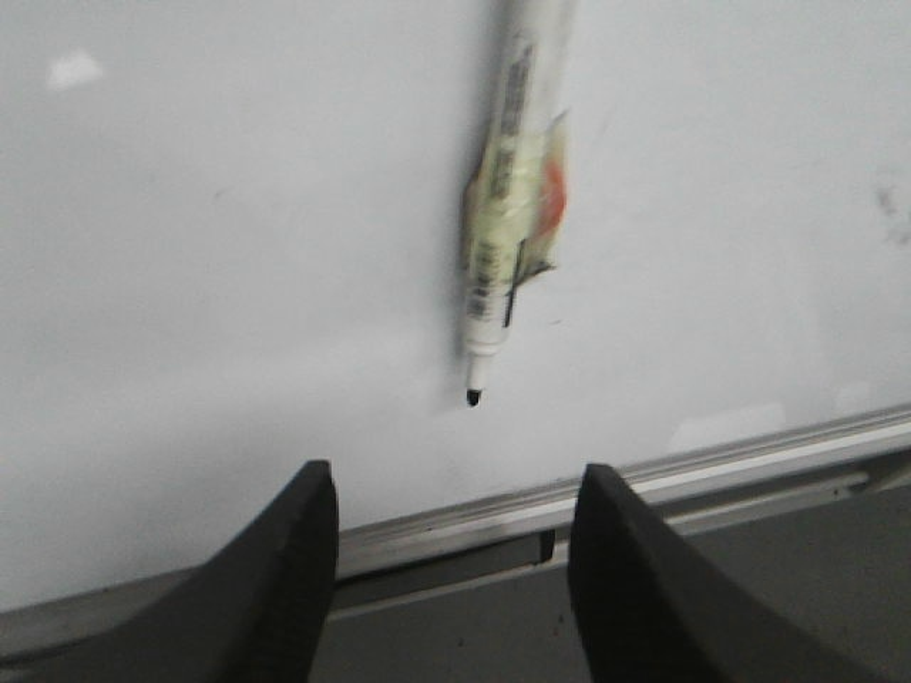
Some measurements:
how much sideways and how much vertical for the gripper to target the marker
Roughly is fine.
right: 1 cm, then up: 3 cm

How much farther forward along the approach axis is the marker than the fingertips? Roughly is fine.
9 cm

